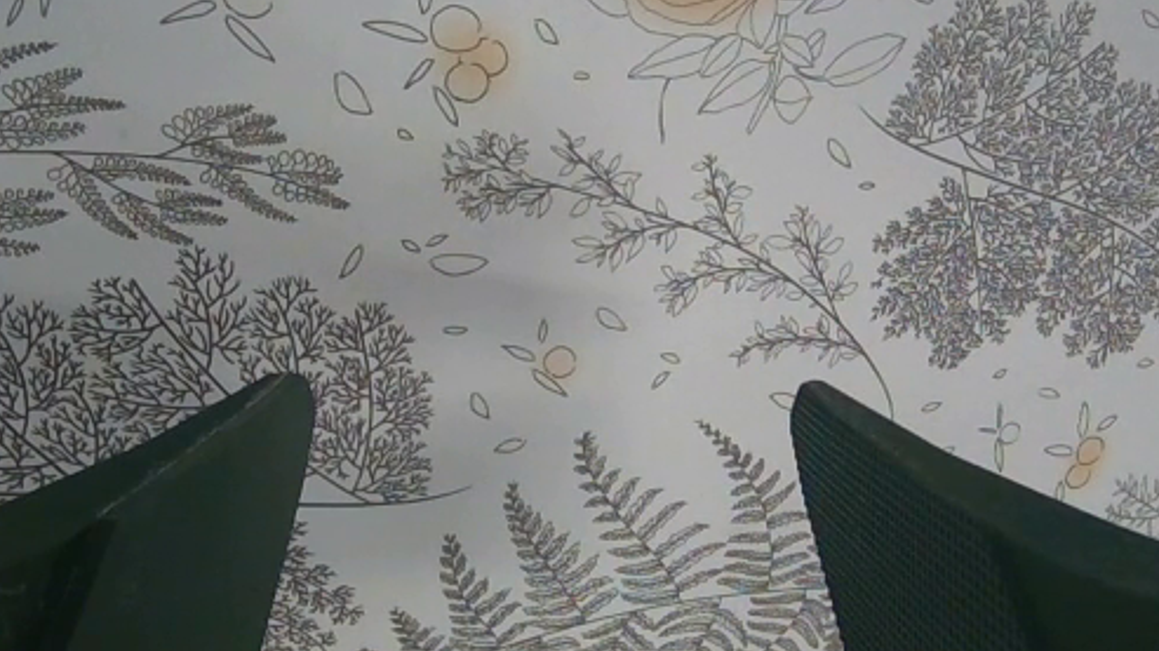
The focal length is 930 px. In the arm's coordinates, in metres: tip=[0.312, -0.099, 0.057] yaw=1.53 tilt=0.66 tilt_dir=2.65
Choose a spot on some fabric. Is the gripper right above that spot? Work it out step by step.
Fabric: at (558, 83)
Going straight down, the gripper lands at: (478, 315)
Offset right in the picture ≈ 0.017 m
Offset up in the picture ≈ 0.047 m
Picture right, in the arm's axes = (cos(yaw), sin(yaw)) = (cos(1.53), sin(1.53)) = (0.041, 0.999)
Picture up, in the arm's axes = (-sin(yaw), cos(yaw)) = (-0.999, 0.041)
Move = offset right × picture right + offset up × picture up = 0.017 × (0.041, 0.999) + 0.047 × (-0.999, 0.041) = (-0.046, 0.019) m
New position = tip + move = (0.312, -0.099) + (-0.046, 0.019) = (0.266, -0.080) m
Length of the move = √((-0.046)² + 0.019²) = 0.050 m
Lined up (within 0.02 m)? 0.050 ≥ 0.02, so no
